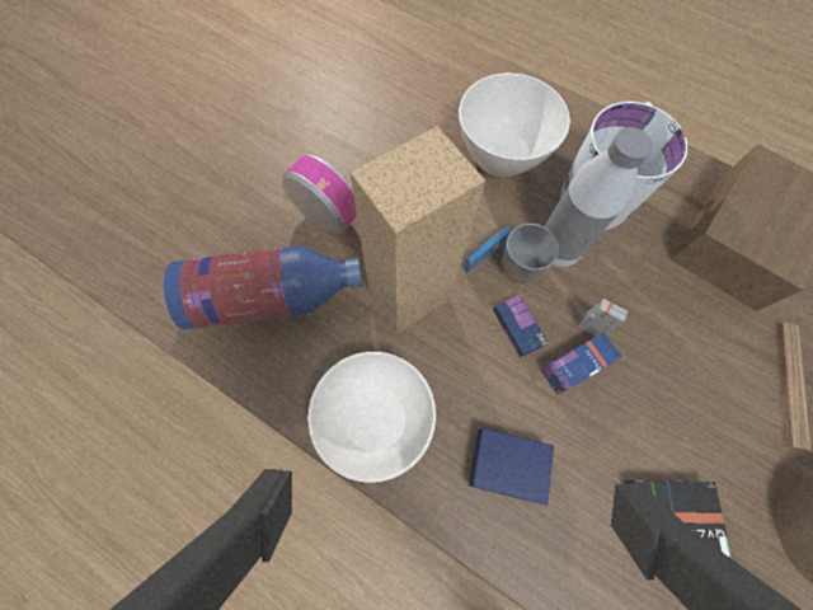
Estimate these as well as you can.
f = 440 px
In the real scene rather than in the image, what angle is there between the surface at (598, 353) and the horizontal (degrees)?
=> 0°.
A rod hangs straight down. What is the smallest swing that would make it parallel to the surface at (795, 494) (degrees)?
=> 0°.
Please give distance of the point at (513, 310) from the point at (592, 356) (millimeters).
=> 88 millimeters.
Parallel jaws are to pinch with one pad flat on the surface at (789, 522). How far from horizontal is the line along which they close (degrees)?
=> 0°.
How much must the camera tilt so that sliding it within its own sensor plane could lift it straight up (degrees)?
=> 69°.
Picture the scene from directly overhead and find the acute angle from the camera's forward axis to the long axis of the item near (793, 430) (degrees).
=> 11°.
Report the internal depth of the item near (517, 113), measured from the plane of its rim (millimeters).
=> 62 millimeters.
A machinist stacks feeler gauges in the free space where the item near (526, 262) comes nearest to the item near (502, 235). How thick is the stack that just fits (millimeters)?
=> 9 millimeters.
